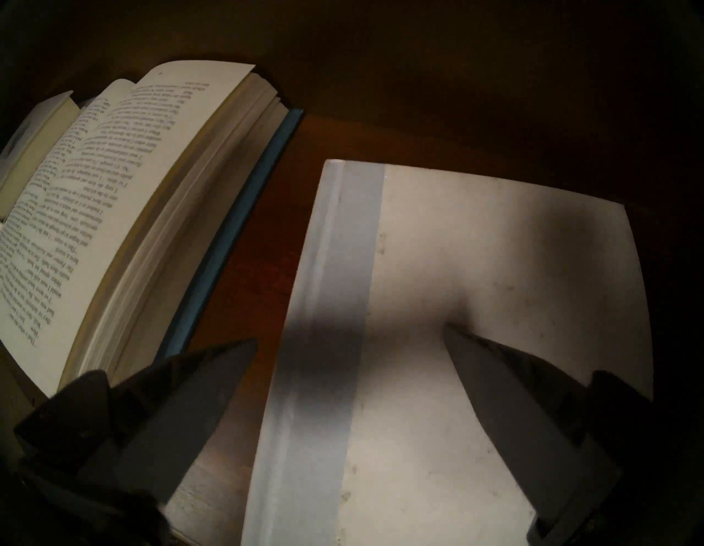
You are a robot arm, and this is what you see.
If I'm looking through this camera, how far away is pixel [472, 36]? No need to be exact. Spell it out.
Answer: twelve centimetres
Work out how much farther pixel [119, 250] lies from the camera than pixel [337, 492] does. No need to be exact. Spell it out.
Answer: two centimetres
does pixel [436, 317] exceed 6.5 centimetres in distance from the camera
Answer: yes
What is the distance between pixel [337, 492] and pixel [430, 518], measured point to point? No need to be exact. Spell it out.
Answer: four centimetres
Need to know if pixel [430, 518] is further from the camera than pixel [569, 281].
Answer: no
